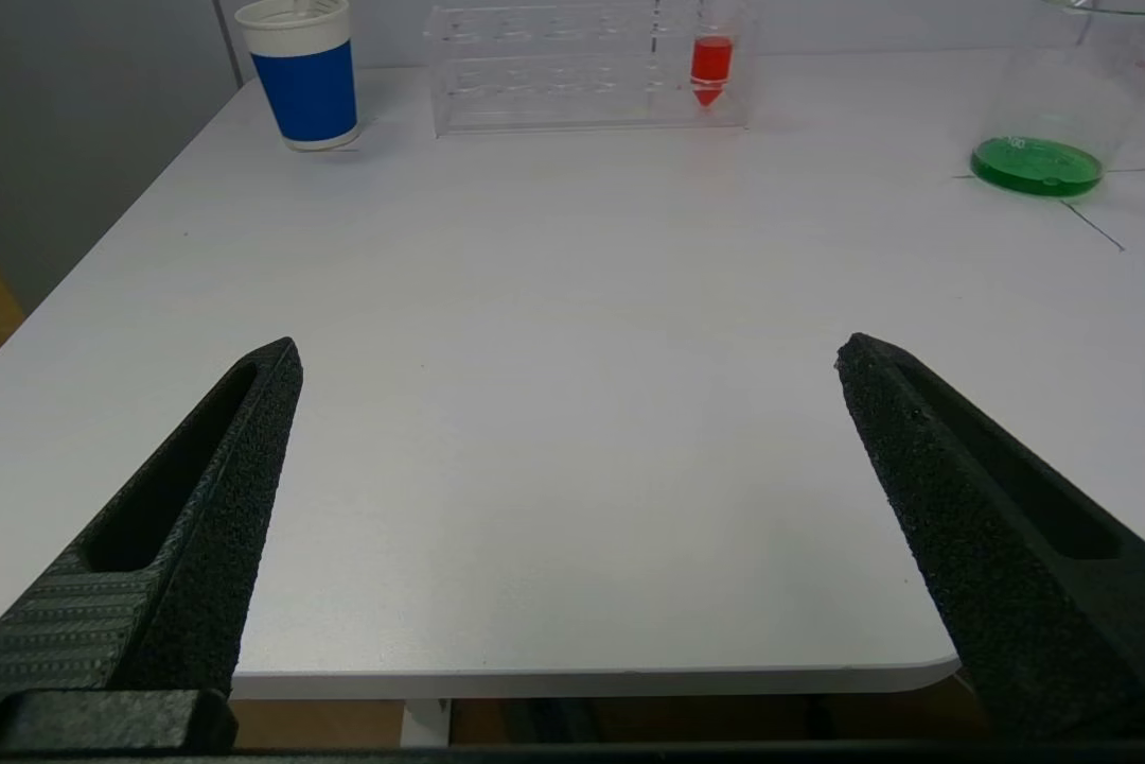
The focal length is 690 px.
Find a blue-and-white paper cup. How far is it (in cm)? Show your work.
Pixel: (298, 35)
Edges: (260, 77), (352, 70)
Size in the image = √((352 − 260)² + (77 − 70)²) = 92 px
True size ≈ 6.5 cm
Depth = focal length × true size ÷ size in the image = 690 × 6.5 ÷ 92 = 48.8 cm
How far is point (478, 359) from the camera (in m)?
0.324
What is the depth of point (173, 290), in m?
0.380
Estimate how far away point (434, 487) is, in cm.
26.8
